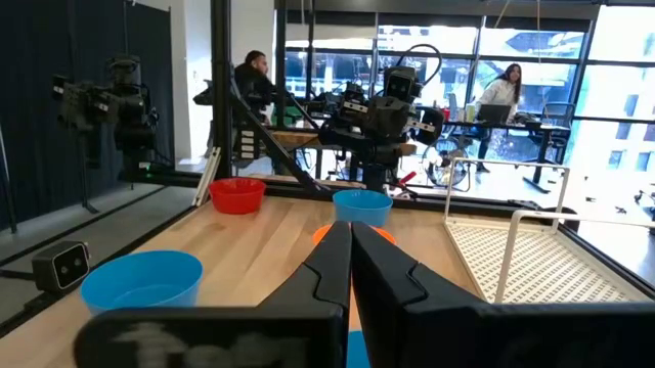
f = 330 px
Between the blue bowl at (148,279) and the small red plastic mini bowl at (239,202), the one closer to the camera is the blue bowl.
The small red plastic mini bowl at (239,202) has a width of 10 cm.
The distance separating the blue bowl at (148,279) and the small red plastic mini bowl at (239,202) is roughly 27 cm.
